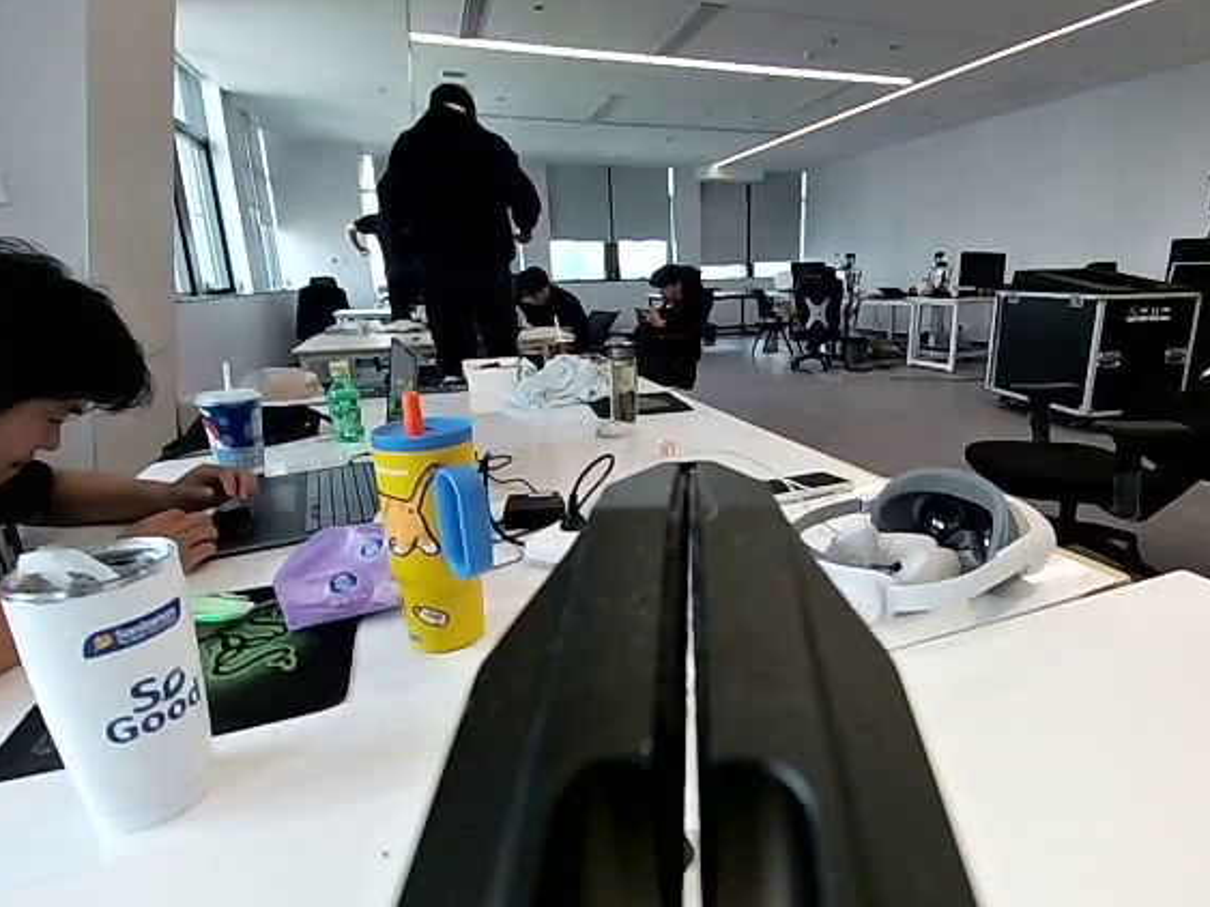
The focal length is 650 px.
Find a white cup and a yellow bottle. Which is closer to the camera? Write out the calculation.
White cup: at (108, 682), depth: about 37.6 cm
Yellow bottle: at (433, 544), depth: about 57.0 cm
Comparison: 37.6 < 57.0
Closer: white cup
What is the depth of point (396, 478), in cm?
55.1
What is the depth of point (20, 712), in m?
0.504
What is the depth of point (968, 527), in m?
0.710
